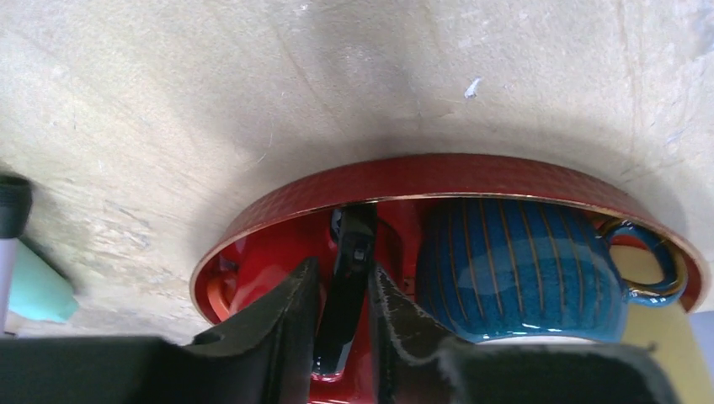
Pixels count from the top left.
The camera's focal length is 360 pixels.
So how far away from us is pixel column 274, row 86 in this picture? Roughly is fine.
5 inches

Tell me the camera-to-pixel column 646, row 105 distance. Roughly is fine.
5 inches

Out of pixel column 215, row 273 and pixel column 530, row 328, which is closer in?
Pixel column 530, row 328

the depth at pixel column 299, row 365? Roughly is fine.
4 inches

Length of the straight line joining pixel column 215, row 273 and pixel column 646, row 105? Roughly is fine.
8 inches

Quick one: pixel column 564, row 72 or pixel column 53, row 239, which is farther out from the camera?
Pixel column 53, row 239

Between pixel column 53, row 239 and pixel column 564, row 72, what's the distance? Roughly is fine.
11 inches

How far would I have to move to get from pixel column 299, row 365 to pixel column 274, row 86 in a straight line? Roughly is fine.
4 inches

